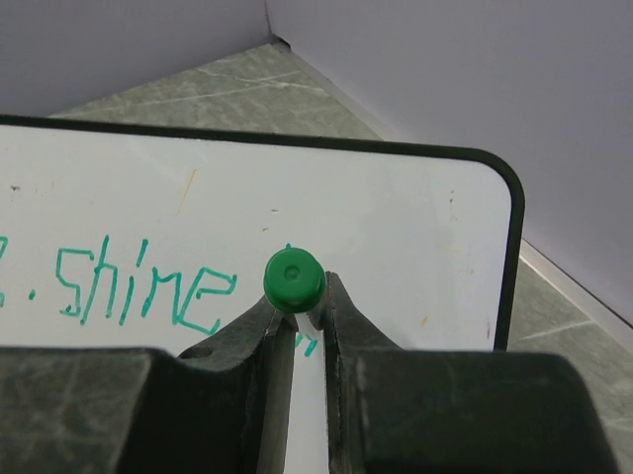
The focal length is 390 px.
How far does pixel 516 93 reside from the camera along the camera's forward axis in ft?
1.12

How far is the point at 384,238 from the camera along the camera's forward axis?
0.592 feet

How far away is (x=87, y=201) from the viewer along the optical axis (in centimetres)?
20.6

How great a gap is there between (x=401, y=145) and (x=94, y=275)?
0.567 feet

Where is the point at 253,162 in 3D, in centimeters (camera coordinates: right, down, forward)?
(-3.5, -3.6, 19.2)

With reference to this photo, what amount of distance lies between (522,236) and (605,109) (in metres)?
0.15

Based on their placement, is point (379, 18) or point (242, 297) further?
point (379, 18)

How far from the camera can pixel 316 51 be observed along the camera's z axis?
60.4 centimetres

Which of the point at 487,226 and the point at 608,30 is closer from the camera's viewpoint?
the point at 487,226

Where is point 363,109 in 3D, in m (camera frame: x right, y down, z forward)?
(0.055, -0.177, 0.545)

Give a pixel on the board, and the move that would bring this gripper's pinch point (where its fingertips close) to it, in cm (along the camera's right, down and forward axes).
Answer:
(396,217), offset (3.8, -2.6, 3.1)

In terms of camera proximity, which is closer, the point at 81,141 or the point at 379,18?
the point at 81,141

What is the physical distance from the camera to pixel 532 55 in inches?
12.29

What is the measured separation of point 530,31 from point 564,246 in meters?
0.20

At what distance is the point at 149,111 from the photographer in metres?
0.56

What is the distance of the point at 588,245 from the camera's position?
13.62 inches

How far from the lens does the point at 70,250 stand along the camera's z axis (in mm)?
208

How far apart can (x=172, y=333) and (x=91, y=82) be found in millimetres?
576
